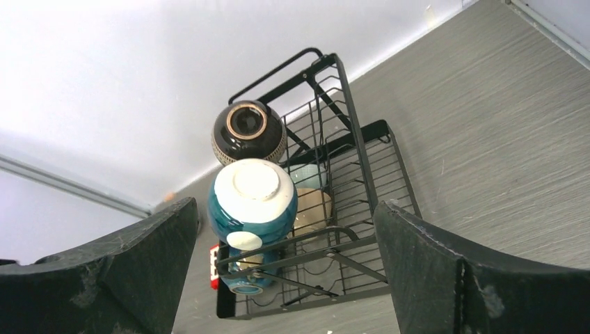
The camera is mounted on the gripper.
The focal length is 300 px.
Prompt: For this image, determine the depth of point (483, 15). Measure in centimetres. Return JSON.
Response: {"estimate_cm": 58.7}

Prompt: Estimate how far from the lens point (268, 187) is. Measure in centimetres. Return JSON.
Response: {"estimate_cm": 33.6}

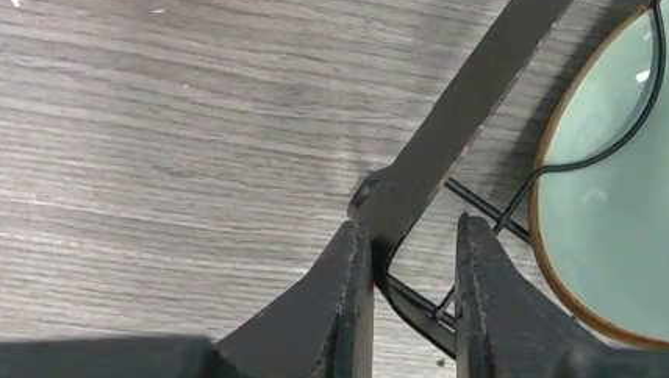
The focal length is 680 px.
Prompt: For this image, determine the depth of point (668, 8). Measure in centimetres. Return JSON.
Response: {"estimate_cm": 18.7}

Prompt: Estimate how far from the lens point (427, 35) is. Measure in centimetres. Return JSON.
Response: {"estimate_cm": 20.2}

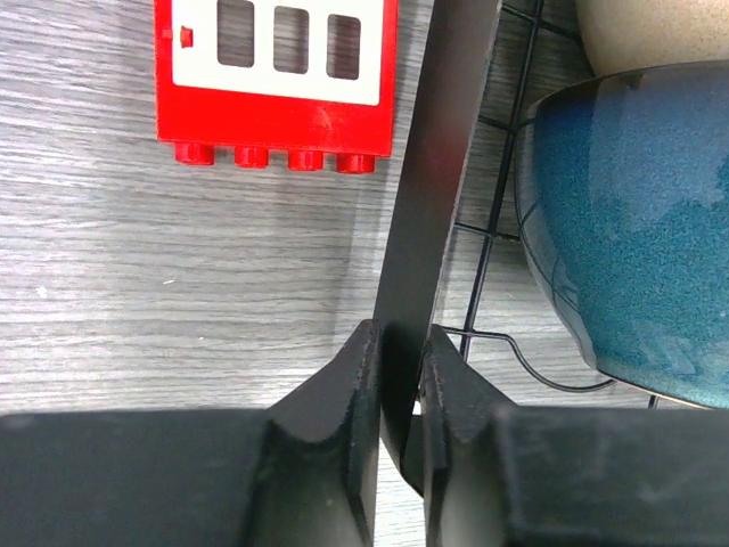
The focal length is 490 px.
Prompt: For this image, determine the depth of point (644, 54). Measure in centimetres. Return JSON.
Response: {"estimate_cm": 12.9}

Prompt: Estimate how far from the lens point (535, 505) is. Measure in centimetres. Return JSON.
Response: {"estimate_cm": 3.0}

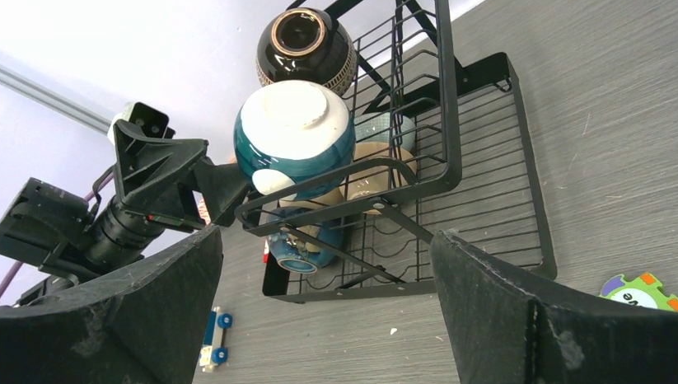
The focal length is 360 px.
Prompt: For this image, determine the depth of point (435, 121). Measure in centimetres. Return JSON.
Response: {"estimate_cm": 54.6}

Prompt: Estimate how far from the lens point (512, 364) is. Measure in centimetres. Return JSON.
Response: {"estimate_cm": 8.4}

